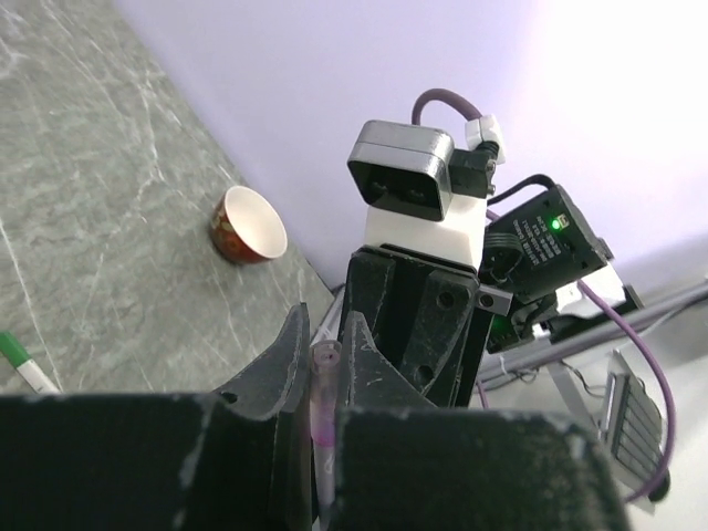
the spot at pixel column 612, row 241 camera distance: 72.2 centimetres
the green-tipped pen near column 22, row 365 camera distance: 34.4 centimetres
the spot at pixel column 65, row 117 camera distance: 50.6 centimetres
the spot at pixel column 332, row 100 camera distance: 72.3 centimetres
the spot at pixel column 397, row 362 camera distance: 20.5 centimetres
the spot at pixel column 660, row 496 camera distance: 84.0 centimetres
